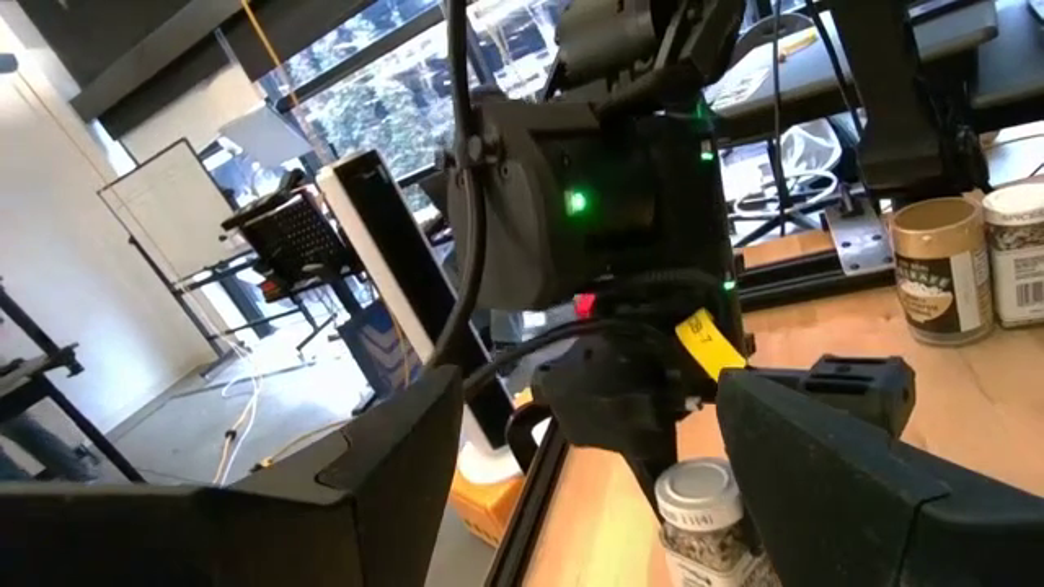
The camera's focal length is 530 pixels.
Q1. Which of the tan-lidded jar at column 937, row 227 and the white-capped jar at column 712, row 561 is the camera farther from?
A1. The tan-lidded jar

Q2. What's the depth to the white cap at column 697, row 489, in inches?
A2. 10.6 inches

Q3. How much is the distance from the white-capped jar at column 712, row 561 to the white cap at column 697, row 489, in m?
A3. 0.035 metres

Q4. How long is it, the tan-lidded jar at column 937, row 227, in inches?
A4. 4.6 inches

